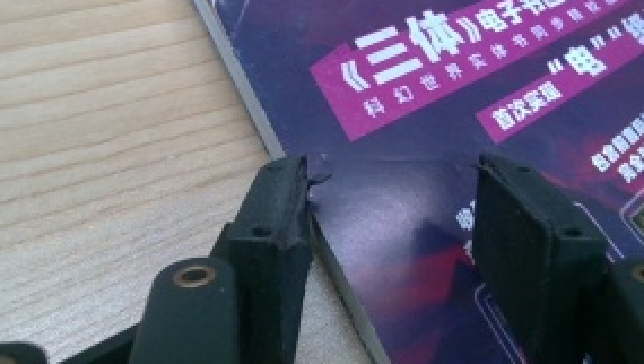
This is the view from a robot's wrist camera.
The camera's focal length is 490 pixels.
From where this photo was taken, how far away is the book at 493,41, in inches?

Around 5.7 in.

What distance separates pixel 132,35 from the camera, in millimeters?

The camera is 138 mm from pixel 132,35.

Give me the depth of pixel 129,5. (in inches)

Around 5.6 in.

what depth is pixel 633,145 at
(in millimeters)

That's 133 mm.

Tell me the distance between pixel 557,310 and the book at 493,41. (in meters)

I get 0.098 m.

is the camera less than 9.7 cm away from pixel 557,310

Yes

